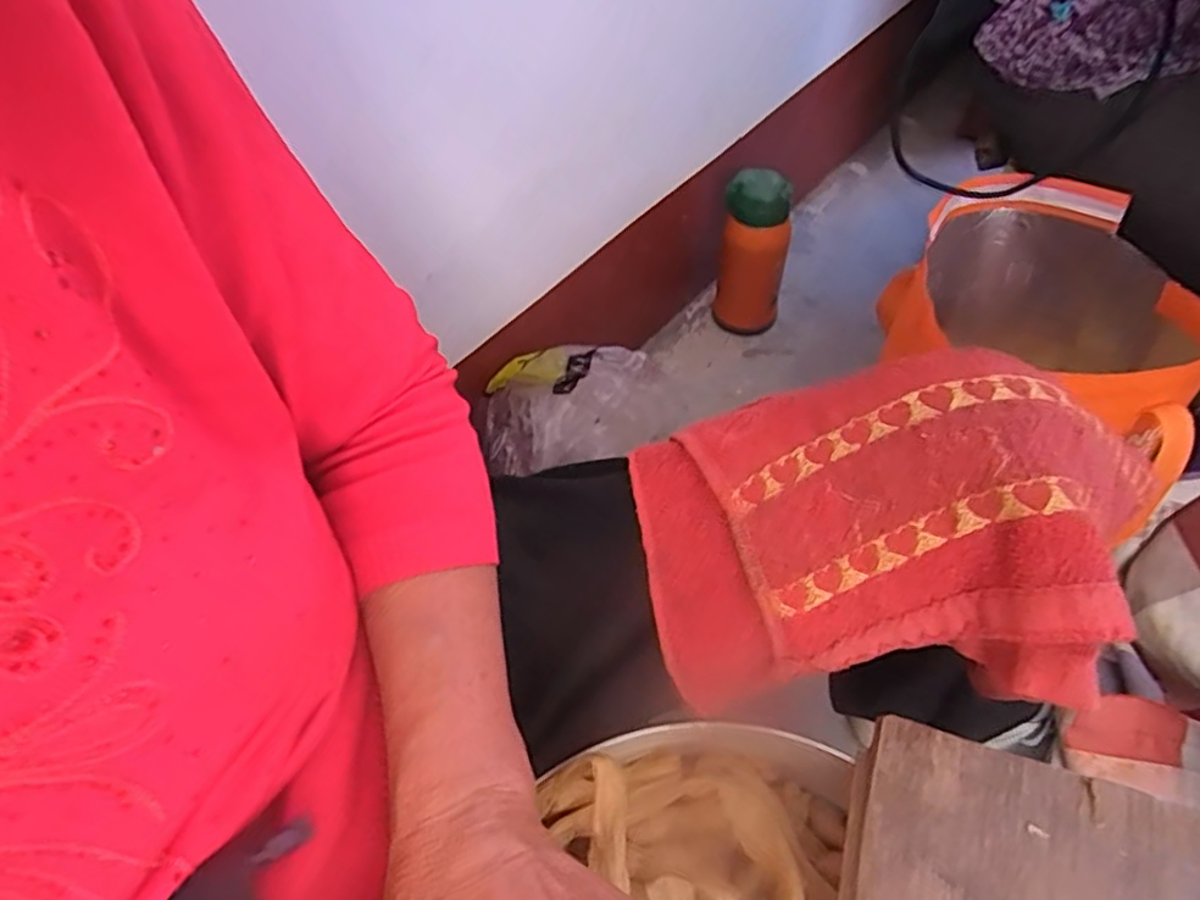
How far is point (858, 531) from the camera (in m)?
0.290
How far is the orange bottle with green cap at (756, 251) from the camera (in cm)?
87.1
